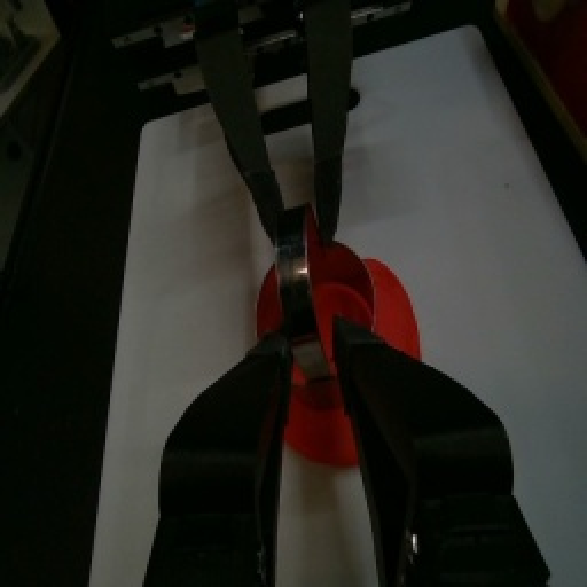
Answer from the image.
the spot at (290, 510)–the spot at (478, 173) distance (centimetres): 17.8
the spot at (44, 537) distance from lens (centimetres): 18.3
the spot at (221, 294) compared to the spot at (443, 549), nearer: spot at (443, 549)
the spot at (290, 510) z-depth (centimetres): 16.5
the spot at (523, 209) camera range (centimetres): 19.9
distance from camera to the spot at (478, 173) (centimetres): 21.4
